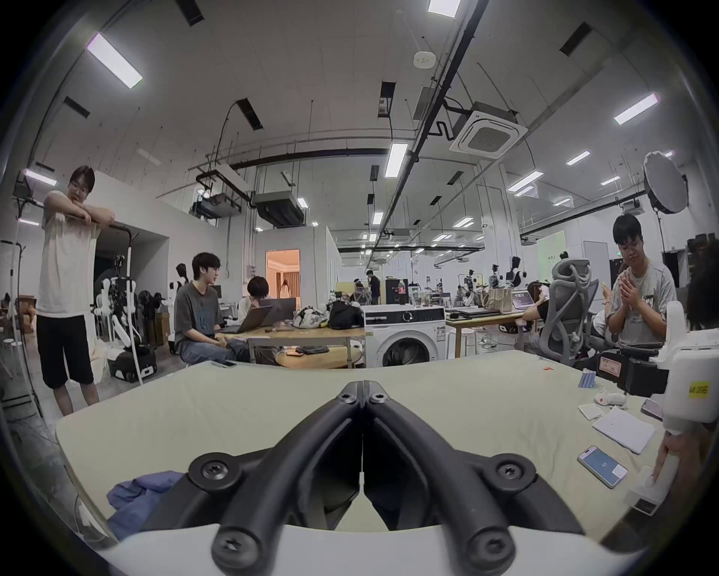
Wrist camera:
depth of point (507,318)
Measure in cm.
~141.8 cm

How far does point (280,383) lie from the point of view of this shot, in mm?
~900 mm

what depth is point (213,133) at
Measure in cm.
~373.2 cm

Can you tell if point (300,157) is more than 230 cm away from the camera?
yes

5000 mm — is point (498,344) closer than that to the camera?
yes

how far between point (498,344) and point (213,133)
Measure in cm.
~797.0 cm

